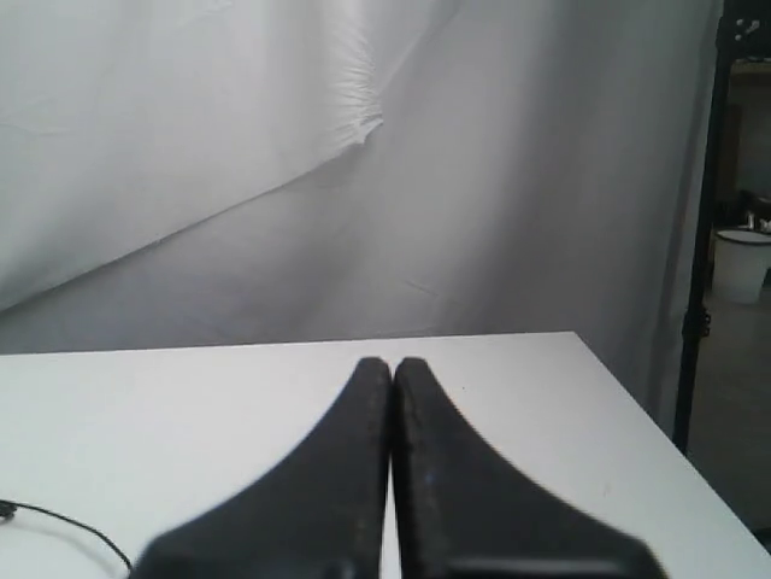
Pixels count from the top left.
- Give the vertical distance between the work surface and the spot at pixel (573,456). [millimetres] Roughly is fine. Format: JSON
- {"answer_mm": 0}
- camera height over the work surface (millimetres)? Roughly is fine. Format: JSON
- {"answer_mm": 298}
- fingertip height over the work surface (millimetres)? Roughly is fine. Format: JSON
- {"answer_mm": 232}
